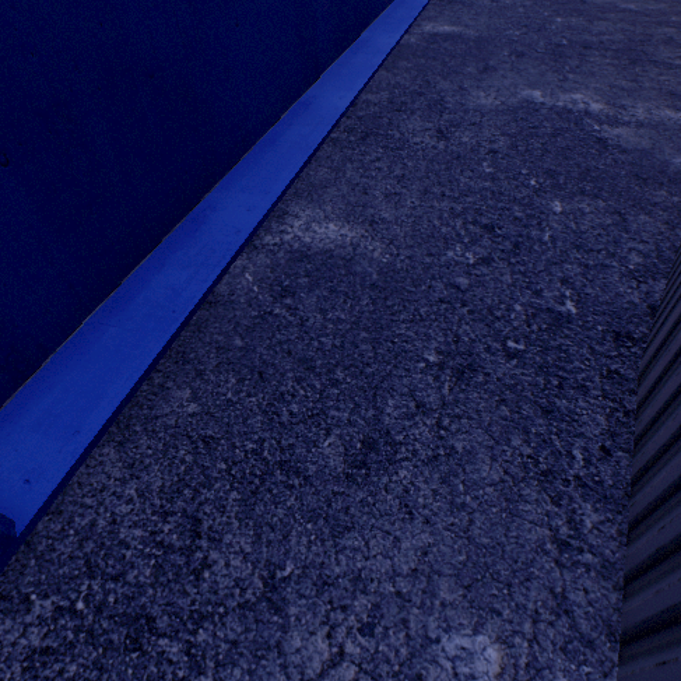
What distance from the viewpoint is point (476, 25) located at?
232 inches

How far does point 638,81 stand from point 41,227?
525cm

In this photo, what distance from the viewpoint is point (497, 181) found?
3223mm

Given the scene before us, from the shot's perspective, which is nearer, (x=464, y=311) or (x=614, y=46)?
(x=464, y=311)

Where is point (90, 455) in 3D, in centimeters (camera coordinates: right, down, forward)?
(-105, 49, 195)

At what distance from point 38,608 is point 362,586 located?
1.10m

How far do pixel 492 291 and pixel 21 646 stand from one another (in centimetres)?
245

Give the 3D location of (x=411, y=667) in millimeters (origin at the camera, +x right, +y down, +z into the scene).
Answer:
(222, 1004, 1339)

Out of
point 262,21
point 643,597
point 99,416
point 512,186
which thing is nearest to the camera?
point 643,597

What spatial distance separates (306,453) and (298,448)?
0.05 m

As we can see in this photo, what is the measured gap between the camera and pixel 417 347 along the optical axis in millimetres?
2207

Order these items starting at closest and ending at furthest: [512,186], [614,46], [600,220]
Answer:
[600,220], [512,186], [614,46]

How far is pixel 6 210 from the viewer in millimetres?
1972

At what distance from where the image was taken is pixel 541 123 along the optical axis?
3812 millimetres

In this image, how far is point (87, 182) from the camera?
2.32m

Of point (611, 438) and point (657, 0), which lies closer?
point (611, 438)

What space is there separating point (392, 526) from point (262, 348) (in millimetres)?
1088

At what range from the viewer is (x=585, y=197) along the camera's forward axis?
2998 mm

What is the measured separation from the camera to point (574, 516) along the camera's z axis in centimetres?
159

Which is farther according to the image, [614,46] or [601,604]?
[614,46]

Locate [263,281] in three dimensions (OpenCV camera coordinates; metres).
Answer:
(-0.44, -0.34, 2.64)

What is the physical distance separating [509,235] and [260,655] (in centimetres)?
252

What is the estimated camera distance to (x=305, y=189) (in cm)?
332
